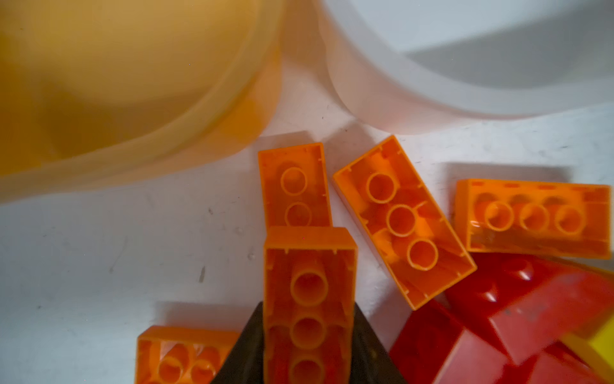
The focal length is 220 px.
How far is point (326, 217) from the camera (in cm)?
10.5
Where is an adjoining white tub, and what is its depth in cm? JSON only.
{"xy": [419, 42], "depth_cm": 11.3}
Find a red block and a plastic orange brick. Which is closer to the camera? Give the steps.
Red block: pixel (525, 299), depth ≈ 8.1 cm
Plastic orange brick: pixel (382, 189), depth ≈ 10.2 cm
Depths: 8.1 < 10.2
Closer to the camera: red block
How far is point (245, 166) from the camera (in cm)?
11.8
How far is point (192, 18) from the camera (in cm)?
11.8
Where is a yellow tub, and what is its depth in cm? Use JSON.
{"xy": [141, 87], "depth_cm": 11.9}
